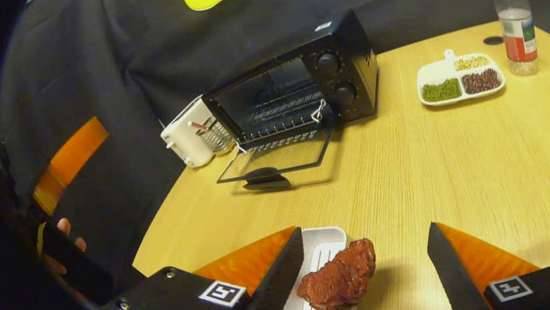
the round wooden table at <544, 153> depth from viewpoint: 146 mm
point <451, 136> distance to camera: 265 mm
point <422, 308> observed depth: 151 mm
